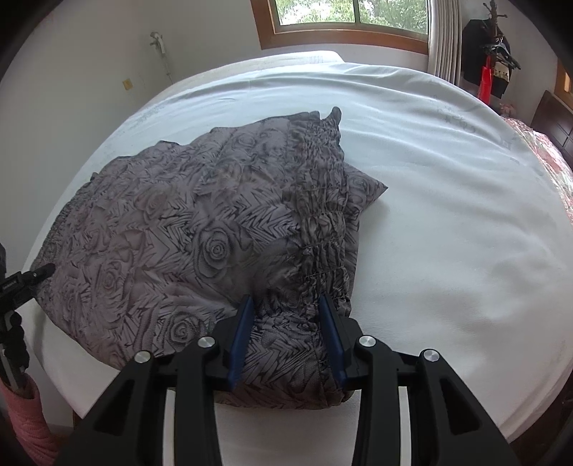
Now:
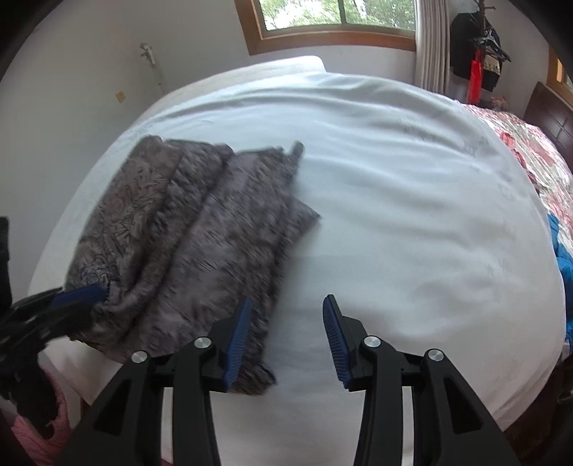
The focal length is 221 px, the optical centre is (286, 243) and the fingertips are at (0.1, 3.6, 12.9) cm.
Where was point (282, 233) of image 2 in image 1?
[348, 198]
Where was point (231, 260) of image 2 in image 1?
[295, 227]
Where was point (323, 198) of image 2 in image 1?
[386, 173]
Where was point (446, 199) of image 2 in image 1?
[500, 185]
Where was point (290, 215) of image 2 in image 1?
[353, 180]
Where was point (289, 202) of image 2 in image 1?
[347, 167]
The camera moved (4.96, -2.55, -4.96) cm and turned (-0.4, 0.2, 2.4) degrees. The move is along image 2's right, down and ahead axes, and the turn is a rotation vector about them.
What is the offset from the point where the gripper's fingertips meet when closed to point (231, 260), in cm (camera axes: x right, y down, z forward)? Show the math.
Same point in image 1: (295, 227)
Lens distortion: small
Without the rotation = (295, 227) rotated by (0.4, -0.2, -2.4) degrees = (294, 225)
Shift in x = 294 - 231 = 63 px
Pixels from centre = 294 - 286 = 8 px
Depth = (focal length * move right - pixels from centre * move ahead) / shift = (221 * 4.96 - 8 * (-4.96)) / 63 = (1096.16 - (-39.68)) / 63 = 1135.84 / 63 = 18.0 cm
Right of the camera = (x - centre x) * depth / focal length = (231 - 286) * 18.0 / 221 = -4.5 cm
Down from the camera = (y - centre y) * depth / focal length = (260 - 243) * 18.0 / 221 = 1.4 cm
From the fingertips = (right, down, depth) - fingertips = (-4.5, 1.4, 18.0) - (0.1, 3.6, 12.9) = (-4.6, -2.2, 5.1) cm
Is that point where the fingertips would close? no
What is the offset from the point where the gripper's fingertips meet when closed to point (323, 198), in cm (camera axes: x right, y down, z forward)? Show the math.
Same point in image 1: (386, 173)
Lens distortion: too large to triangulate
Depth ~ 23.0 cm
Right of the camera = (x - centre x) * depth / focal length = (323 - 286) * 23.0 / 221 = 3.9 cm
Down from the camera = (y - centre y) * depth / focal length = (198 - 243) * 23.0 / 221 = -4.7 cm
From the fingertips = (right, down, depth) - fingertips = (3.9, -4.7, 23.0) - (0.1, 3.6, 12.9) = (3.8, -8.3, 10.1) cm
Is that point where the fingertips would close? no
